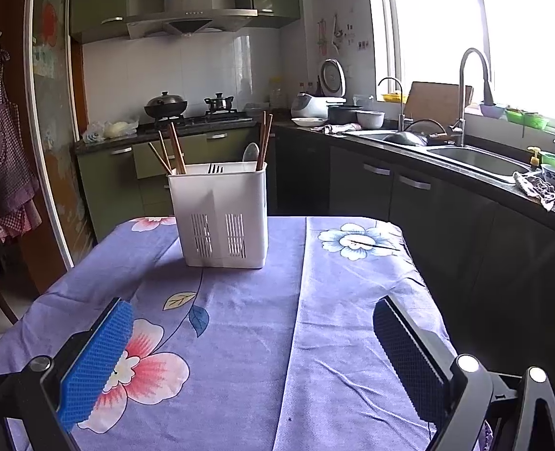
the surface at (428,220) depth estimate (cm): 83.7
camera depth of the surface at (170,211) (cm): 199.7
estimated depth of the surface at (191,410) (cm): 23.8
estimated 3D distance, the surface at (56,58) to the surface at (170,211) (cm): 134.8
